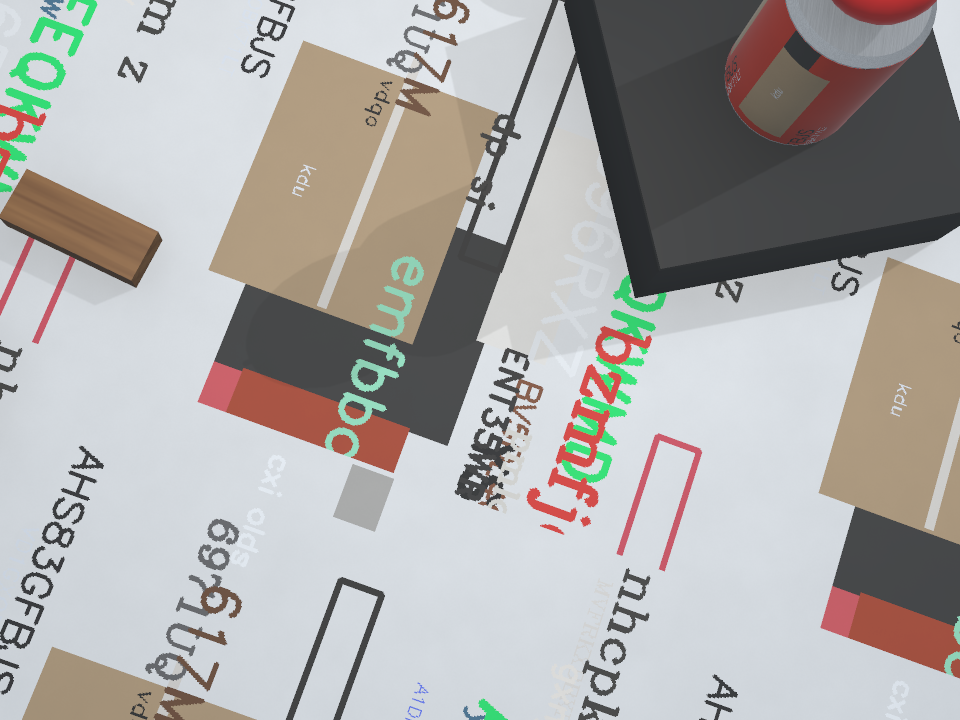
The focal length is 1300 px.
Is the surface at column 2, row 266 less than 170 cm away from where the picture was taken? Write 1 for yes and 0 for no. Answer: 1
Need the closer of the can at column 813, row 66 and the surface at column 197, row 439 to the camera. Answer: The can at column 813, row 66 is closer to the camera.
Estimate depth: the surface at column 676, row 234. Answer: Maybe 69.4 cm.
